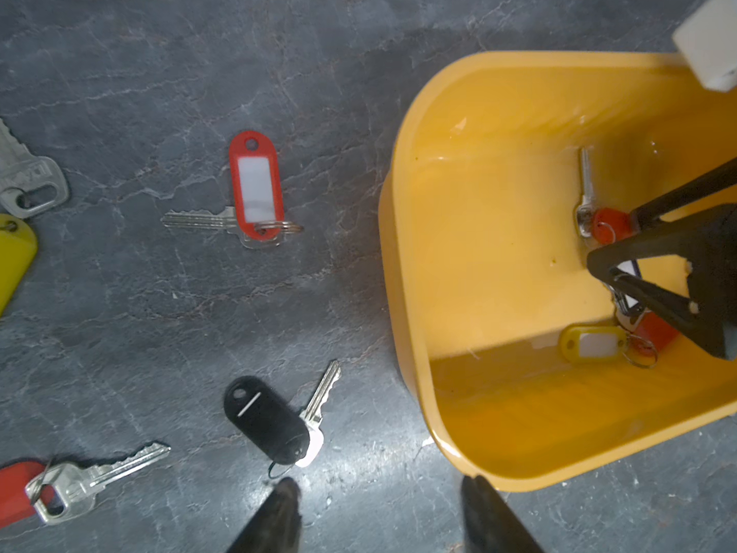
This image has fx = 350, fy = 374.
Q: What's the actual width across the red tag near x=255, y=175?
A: 0.022 metres.
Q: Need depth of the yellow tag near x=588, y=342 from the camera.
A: 0.221 metres.
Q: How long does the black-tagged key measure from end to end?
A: 0.050 metres.
